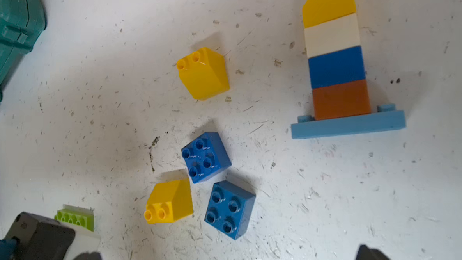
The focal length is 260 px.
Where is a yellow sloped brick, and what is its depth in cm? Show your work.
Pixel: (202, 72)
Edge pixels: (195, 51), (213, 96)
Span in the image = √((213 - 195)² + (96 - 51)²) = 48 px
Physical span ≈ 4.0 cm
Depth = focal length × physical span / span in the image = 260 × 4.0 / 48 = 21.7 cm
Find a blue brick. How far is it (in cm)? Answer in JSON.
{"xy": [206, 157], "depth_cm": 21.9}
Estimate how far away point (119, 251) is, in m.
0.29
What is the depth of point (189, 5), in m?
0.27
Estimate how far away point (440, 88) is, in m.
0.17
